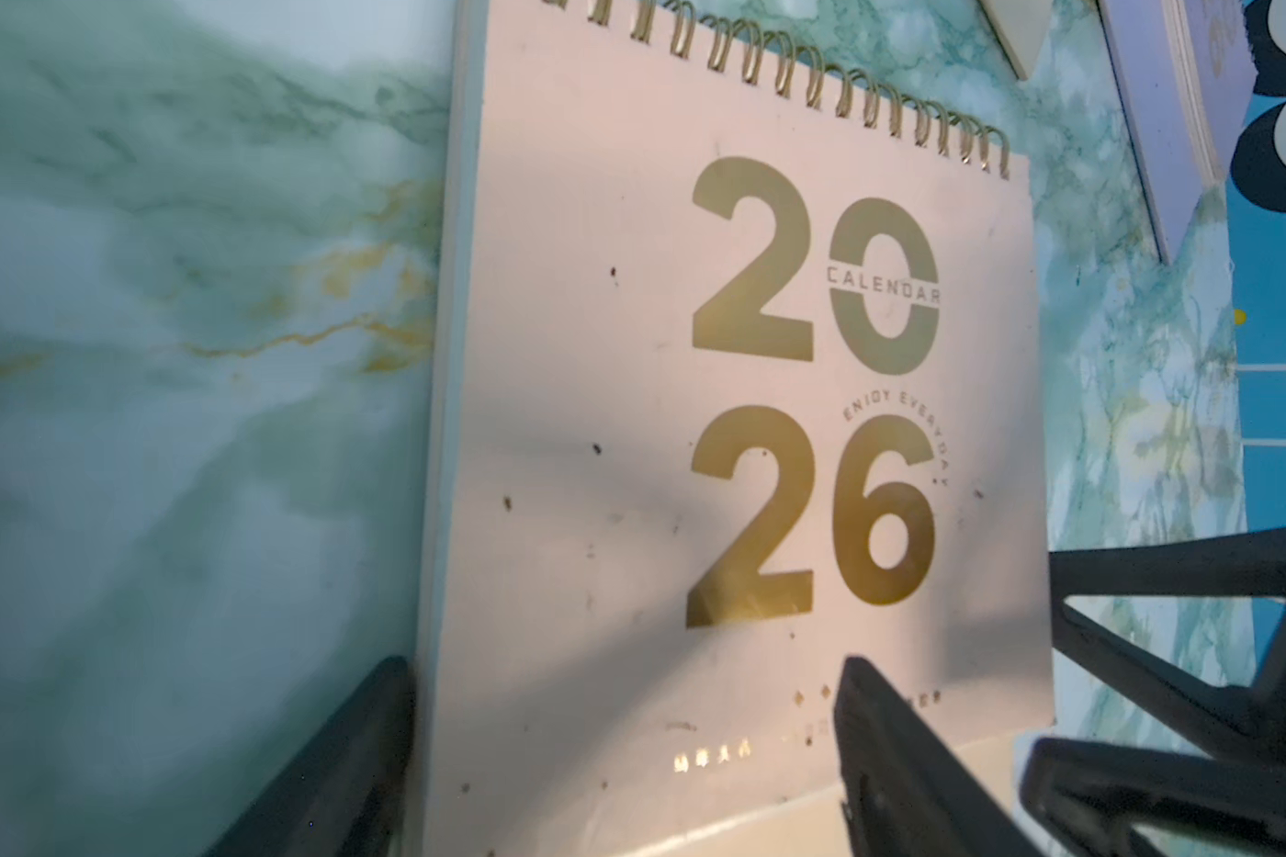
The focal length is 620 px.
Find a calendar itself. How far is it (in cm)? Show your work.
Position in the image: (740, 404)
Opposite edges: (726, 825), (774, 31)
Apparent size = √((774 - 726)² + (825 - 31)²) = 795 px
Real size ≈ 16.0 cm
Distance = focal length × real size / apparent size = 620 × 16.0 / 795 = 12.5 cm
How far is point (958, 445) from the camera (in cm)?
15.0
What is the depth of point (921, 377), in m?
0.145
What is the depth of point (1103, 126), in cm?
29.1
